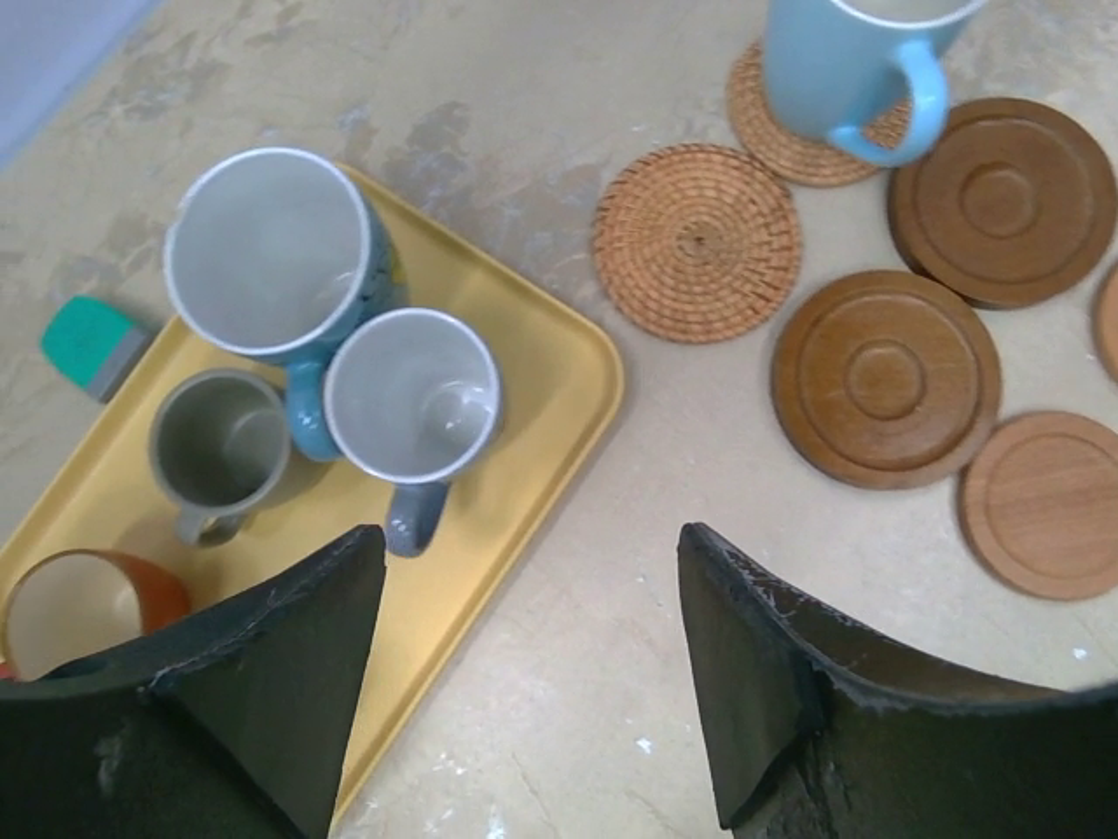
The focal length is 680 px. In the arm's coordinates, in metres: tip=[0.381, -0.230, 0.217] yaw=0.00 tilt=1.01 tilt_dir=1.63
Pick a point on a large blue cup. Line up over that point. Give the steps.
Large blue cup: at (844, 60)
Going straight down, the gripper lands at: (584, 542)
Offset right in the image ≈ 0.113 m
Offset up in the image ≈ 0.191 m
Image right, in the arm's axes = (cos(yaw), sin(yaw)) = (cos(0.00), sin(0.00)) = (1.000, 0.000)
Image up, in the arm's axes = (-sin(yaw), cos(yaw)) = (0.000, 1.000)
Move = offset right × image right + offset up × image up = 0.113 × (1.000, 0.000) + 0.191 × (0.000, 1.000) = (0.113, 0.191) m
Target = tip + move = (0.381, -0.230) + (0.113, 0.191) = (0.494, -0.039) m
Distance to move = √(0.113² + 0.191²) = 0.222 m
Lined up before the move (within 0.02 m)? 0.222 ≥ 0.02, so no
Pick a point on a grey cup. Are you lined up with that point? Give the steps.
Grey cup: at (222, 455)
Going straight down, the gripper lands at: (584, 542)
Offset right in the image ≈ -0.181 m
Offset up in the image ≈ 0.044 m
Image right, in the arm's axes = (cos(yaw), sin(yaw)) = (cos(0.00), sin(0.00)) = (1.000, 0.000)
Image up, in the arm's axes = (-sin(yaw), cos(yaw)) = (0.000, 1.000)
Move = offset right × image right + offset up × image up = -0.181 × (1.000, 0.000) + 0.044 × (0.000, 1.000) = (-0.181, 0.044) m
Target = tip + move = (0.381, -0.230) + (-0.181, 0.044) = (0.200, -0.186) m
Distance to move = √((-0.181)² + 0.044²) = 0.186 m
Lined up (within 0.02 m)? 0.186 ≥ 0.02, so no
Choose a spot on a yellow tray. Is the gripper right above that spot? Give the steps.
Yellow tray: at (561, 366)
Going straight down, the gripper lands at: (584, 542)
Offset right in the image ≈ -0.010 m
Offset up in the image ≈ 0.089 m
Image right, in the arm's axes = (cos(yaw), sin(yaw)) = (cos(0.00), sin(0.00)) = (1.000, 0.000)
Image up, in the arm's axes = (-sin(yaw), cos(yaw)) = (0.000, 1.000)
Move = offset right × image right + offset up × image up = -0.010 × (1.000, 0.000) + 0.089 × (0.000, 1.000) = (-0.010, 0.089) m
Target = tip + move = (0.381, -0.230) + (-0.010, 0.089) = (0.371, -0.141) m
Distance to move = √((-0.010)² + 0.089²) = 0.090 m
Lined up (within 0.02 m)? 0.090 ≥ 0.02, so no
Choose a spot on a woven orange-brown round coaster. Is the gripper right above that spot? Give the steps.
Woven orange-brown round coaster: at (696, 226)
Going straight down, the gripper lands at: (584, 542)
Offset right in the image ≈ 0.060 m
Offset up in the image ≈ 0.162 m
Image right, in the arm's axes = (cos(yaw), sin(yaw)) = (cos(0.00), sin(0.00)) = (1.000, 0.000)
Image up, in the arm's axes = (-sin(yaw), cos(yaw)) = (0.000, 1.000)
Move = offset right × image right + offset up × image up = 0.060 × (1.000, 0.000) + 0.162 × (0.000, 1.000) = (0.060, 0.162) m
Target = tip + move = (0.381, -0.230) + (0.060, 0.162) = (0.441, -0.068) m
Distance to move = √(0.060² + 0.162²) = 0.173 m
Lined up (within 0.02 m)? 0.173 ≥ 0.02, so no
